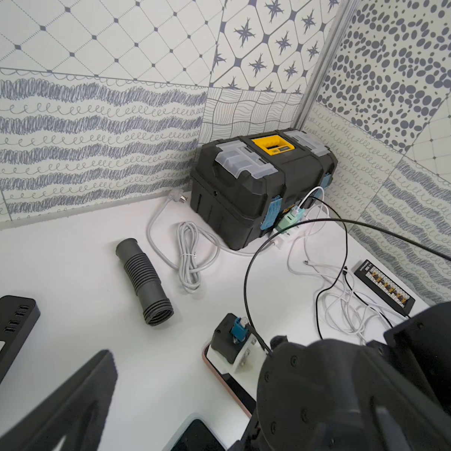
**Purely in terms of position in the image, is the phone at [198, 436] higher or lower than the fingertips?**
Lower.

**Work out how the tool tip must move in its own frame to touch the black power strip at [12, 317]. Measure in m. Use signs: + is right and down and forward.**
-0.313, 0.188, 0.198

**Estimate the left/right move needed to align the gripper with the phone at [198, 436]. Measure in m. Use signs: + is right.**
-0.049

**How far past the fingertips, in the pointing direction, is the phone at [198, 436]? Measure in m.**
0.116

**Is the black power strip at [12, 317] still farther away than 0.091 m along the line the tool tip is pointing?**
Yes.

